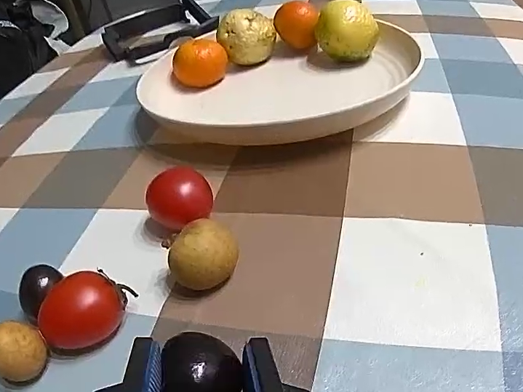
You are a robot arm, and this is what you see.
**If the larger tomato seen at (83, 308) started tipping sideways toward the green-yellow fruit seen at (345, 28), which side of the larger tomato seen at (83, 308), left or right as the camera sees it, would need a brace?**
Right

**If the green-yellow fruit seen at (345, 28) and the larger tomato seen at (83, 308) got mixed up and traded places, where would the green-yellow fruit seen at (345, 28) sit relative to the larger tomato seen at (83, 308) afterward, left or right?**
Left

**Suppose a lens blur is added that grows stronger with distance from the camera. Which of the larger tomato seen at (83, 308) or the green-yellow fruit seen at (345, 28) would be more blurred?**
The green-yellow fruit

